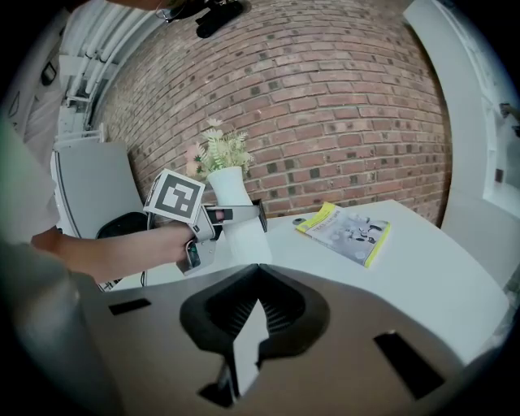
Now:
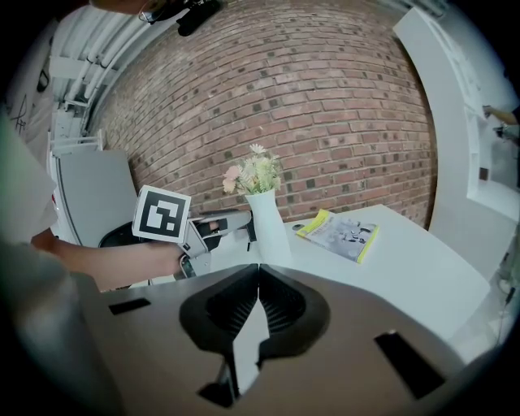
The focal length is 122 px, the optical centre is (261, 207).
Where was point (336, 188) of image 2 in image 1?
[344, 179]
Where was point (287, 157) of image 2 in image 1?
[288, 143]
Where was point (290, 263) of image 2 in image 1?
[286, 262]
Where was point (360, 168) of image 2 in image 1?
[370, 158]
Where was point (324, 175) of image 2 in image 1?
[330, 164]
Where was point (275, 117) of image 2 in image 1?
[274, 100]
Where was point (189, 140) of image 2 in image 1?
[185, 128]
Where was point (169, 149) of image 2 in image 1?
[166, 139]
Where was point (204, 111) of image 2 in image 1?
[200, 97]
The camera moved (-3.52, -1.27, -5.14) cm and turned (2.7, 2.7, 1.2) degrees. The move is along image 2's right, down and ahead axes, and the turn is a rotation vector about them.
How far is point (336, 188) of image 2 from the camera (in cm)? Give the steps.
Same point in image 1: (344, 179)
Lens distortion: too large to triangulate
Depth ≈ 54.5 cm
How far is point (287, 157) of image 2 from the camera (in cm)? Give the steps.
Same point in image 1: (288, 143)
Lens distortion: too large to triangulate
Depth ≈ 53.9 cm
